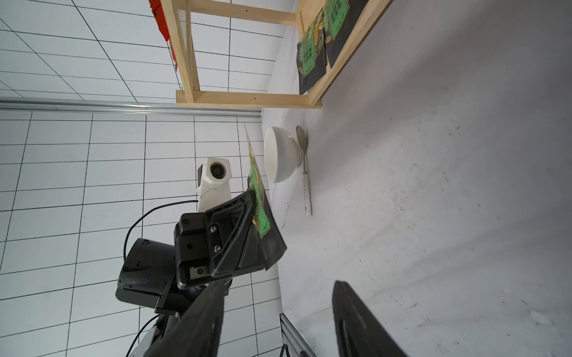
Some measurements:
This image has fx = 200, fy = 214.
Query: A scan reads the image's pixels row by row starting from the top. Which does it reach first, the spoon at (302, 140) or the green label at (334, 14)?
Result: the green label
Query: Suppose scene points in front of the lens get negative z values. Which object's z is the maximum of the two, the green label at (334, 14) or the spoon at (302, 140)?
Result: the green label
Query: In a nearest-first ordering of the printed white handle at (304, 175) and the green label at (334, 14) by distance from the camera, would placing the green label at (334, 14) second be correct or wrong?
Result: wrong
Query: After a quarter turn clockwise of the image, which of the spoon at (302, 140) or the green label at (334, 14) lies closer to the left edge?
Result: the spoon
